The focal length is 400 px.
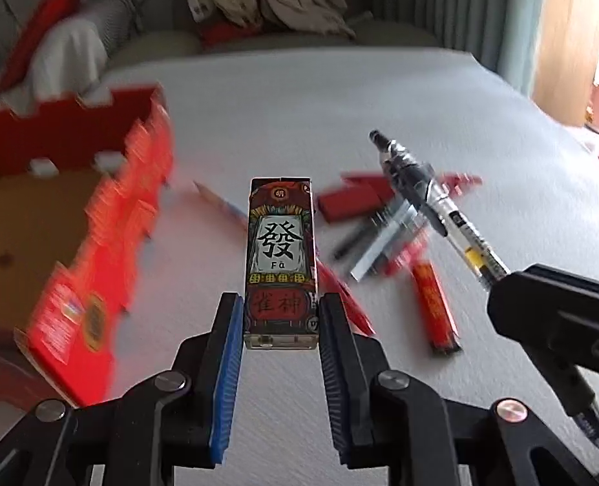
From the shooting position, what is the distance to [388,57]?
66.0cm

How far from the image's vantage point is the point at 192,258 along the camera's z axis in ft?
0.98

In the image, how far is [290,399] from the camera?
0.701 ft

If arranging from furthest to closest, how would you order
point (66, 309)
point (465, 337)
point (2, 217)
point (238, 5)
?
point (238, 5)
point (2, 217)
point (465, 337)
point (66, 309)

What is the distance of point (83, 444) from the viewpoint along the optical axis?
0.205 ft

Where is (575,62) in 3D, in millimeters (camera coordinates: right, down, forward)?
(1441, -879, 1518)

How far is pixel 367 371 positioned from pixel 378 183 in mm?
282

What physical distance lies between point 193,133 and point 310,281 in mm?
373

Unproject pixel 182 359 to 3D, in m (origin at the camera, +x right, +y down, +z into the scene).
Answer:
(-0.028, 0.029, 0.091)

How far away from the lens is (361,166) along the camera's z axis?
392 mm

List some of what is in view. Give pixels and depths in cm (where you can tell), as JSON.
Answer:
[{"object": "clear-barrelled pen", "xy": [430, 198]}, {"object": "open red cardboard tray", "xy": [30, 243], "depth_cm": 29.9}, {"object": "white table", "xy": [418, 126], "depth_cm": 46.0}, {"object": "small decorated box", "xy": [280, 263], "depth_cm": 13.2}]

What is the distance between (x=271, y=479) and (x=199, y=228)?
0.689 ft

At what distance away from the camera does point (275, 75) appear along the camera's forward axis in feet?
1.93

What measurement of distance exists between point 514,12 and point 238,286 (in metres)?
0.92

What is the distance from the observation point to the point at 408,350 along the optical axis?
0.24m

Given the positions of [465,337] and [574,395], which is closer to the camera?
[574,395]

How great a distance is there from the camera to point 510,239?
0.31 meters

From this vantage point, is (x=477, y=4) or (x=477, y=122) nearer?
(x=477, y=122)
